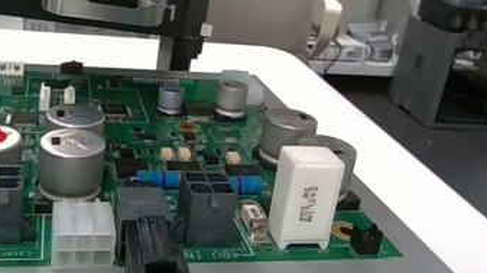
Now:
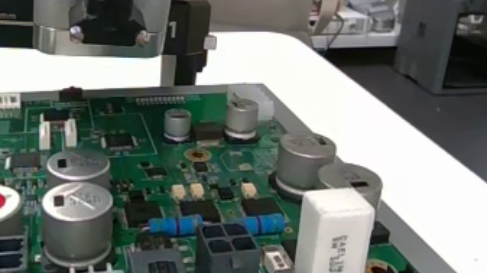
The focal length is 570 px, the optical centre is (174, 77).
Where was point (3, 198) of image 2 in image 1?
[5, 135]
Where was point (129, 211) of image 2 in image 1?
[119, 165]
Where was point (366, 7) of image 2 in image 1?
[365, 36]
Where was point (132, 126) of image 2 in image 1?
[127, 99]
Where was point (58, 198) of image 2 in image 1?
[55, 139]
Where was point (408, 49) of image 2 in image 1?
[403, 80]
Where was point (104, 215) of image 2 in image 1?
[97, 157]
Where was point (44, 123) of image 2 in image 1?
[44, 88]
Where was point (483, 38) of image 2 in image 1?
[479, 74]
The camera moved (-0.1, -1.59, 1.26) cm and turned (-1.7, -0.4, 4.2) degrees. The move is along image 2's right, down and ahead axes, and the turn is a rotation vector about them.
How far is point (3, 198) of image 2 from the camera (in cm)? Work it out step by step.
Same point in image 1: (5, 135)
Lens distortion: small
Corrected for the turn = (5, 135) rotated by (1.7, 0.4, -4.2) degrees = (14, 130)
Parallax in y = 130 - 198 = -68 px
Pixels from centre = 130 - 77 = 53 px
Depth = (focal length * move down - pixels from centre * move ahead) / parallax = (570 * (-1.59) - 53 * 1.26) / (-68) = (-906.3 - 66.78) / (-68) = -973.08 / (-68) = 14.3 cm
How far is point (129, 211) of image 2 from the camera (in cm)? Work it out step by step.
Same point in image 1: (119, 165)
Lens distortion: small
Corrected for the turn = (119, 165) rotated by (1.7, 0.4, -4.2) degrees = (129, 151)
Parallax in y = 151 - 211 = -60 px
Pixels from centre = 151 - 77 = 74 px
Depth = (focal length * move down - pixels from centre * move ahead) / parallax = (570 * (-1.59) - 74 * 1.26) / (-60) = (-906.3 - 93.24) / (-60) = -999.54 / (-60) = 16.7 cm
